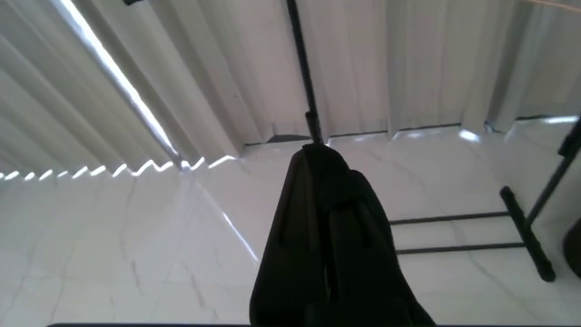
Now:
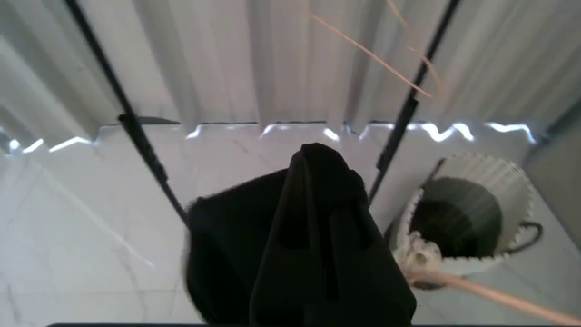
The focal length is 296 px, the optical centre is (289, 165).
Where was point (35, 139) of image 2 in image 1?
[199, 158]
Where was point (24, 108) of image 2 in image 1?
[194, 132]
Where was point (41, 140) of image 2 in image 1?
[203, 158]
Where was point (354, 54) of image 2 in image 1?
[500, 46]
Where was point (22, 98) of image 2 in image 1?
[195, 124]
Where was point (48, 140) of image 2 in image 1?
[208, 158]
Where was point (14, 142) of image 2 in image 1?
[184, 161]
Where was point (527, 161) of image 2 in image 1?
out of view
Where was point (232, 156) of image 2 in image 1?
[365, 164]
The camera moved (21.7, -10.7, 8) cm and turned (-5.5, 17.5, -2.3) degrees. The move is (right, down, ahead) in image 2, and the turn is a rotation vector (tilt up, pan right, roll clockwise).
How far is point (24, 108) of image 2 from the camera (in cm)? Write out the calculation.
In image 1: (194, 132)
Lens distortion: too large to triangulate
Estimated depth ~ 132.9 cm
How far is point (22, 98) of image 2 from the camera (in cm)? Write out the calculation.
In image 1: (195, 124)
Lens distortion: too large to triangulate
Estimated depth ~ 128.8 cm
